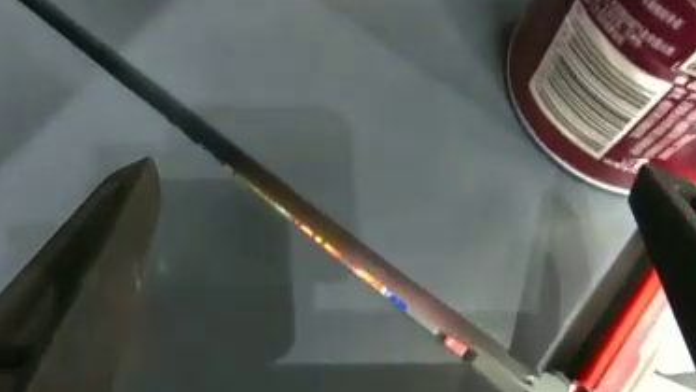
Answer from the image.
Q1. Could you estimate how far point (x=308, y=15) is from the camera? In cm, please. Reply in plain English.
A1. The estimated depth of point (x=308, y=15) from the camera is 17.1 centimetres.

Q2. Estimate the camera's range to point (x=484, y=49). In cm, please. Reply in plain English.
A2. The distance from the camera to point (x=484, y=49) is 16.9 centimetres.

Q3. What is the distance between the camera and point (x=542, y=148)? In cm, please. Reply in plain English.
A3. The estimated depth of point (x=542, y=148) from the camera is 16.0 centimetres.

Q4. Which one is closer to the lens, point (x=422, y=340) or point (x=94, y=327), in this image? Reply in plain English.
A4. From the camera's viewpoint, the closer of point (x=422, y=340) and point (x=94, y=327) is point (x=94, y=327).

Q5. Measure the straight-line distance from point (x=489, y=305) to point (x=542, y=148). In cm, please. Reply in plain English.
A5. Point (x=489, y=305) and point (x=542, y=148) sit about 4.4 centimetres from each other.

Q6. Compute the depth of point (x=178, y=294) in camera coordinates. In cm, please. Reply in plain English.
A6. Relative to the camera, point (x=178, y=294) sits at a depth of 14.6 centimetres.

Q7. distance camera point (x=489, y=305)
In cm, please. Reply in plain English.
A7. The distance from the camera to point (x=489, y=305) is 14.8 centimetres.

